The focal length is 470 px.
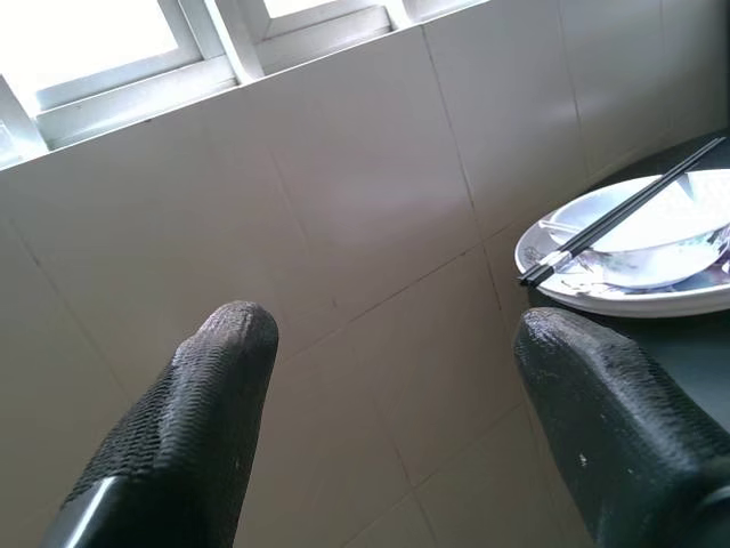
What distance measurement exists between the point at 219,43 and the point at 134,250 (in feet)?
0.723

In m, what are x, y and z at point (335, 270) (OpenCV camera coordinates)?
(-0.030, -0.003, 0.457)

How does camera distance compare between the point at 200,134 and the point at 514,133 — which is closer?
the point at 200,134

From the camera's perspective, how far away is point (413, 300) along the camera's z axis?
51.2 centimetres

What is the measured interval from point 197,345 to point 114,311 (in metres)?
0.337

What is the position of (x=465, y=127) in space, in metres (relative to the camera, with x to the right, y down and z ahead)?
(0.108, -0.158, 0.501)

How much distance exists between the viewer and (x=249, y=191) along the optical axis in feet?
1.318

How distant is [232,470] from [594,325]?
0.068 m

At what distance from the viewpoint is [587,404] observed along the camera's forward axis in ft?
0.240

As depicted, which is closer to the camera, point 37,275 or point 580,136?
point 37,275

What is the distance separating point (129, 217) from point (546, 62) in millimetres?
480

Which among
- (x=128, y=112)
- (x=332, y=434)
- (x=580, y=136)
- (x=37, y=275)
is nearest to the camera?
(x=37, y=275)

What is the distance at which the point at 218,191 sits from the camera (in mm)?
389

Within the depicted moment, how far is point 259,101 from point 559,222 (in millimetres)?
291

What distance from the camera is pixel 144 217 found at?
36.6cm

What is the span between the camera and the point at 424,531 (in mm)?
596

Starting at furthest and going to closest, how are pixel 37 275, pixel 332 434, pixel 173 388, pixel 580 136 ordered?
pixel 580 136 → pixel 332 434 → pixel 37 275 → pixel 173 388

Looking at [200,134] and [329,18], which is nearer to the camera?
[200,134]

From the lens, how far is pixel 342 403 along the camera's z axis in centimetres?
49.4

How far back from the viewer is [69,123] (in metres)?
0.396

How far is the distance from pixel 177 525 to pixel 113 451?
0.49 inches

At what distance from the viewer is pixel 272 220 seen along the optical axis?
1.366 feet

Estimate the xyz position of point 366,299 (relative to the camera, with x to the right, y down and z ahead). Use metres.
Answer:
(0.000, 0.027, 0.483)
